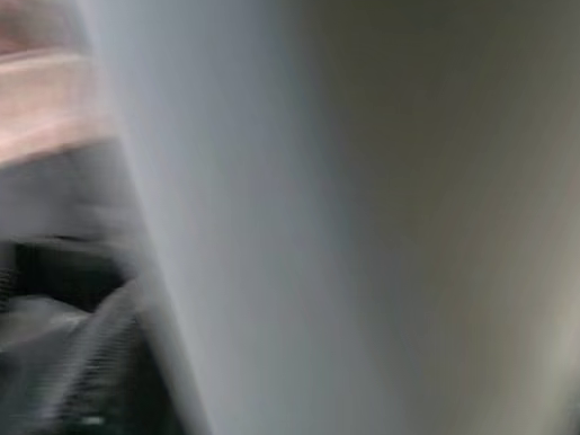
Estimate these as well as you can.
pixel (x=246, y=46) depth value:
0.043 meters
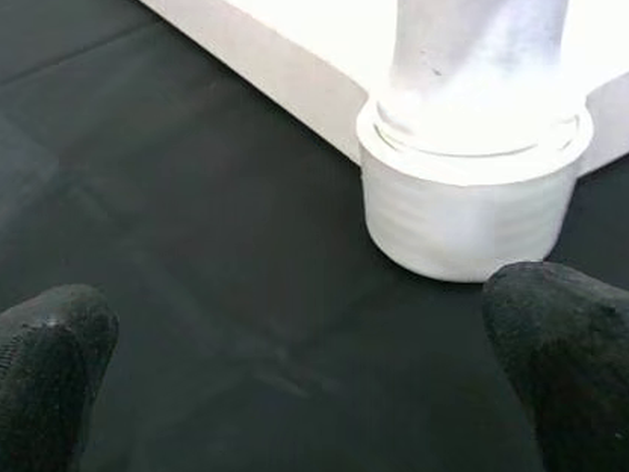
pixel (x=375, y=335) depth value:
0.157 meters
